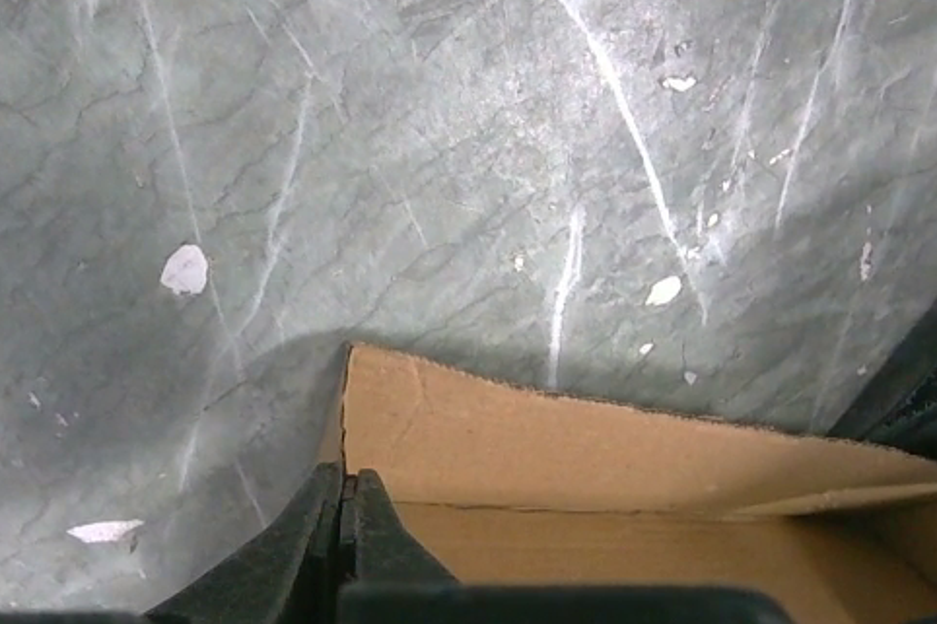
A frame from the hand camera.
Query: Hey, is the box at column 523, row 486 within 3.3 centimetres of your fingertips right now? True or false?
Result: false
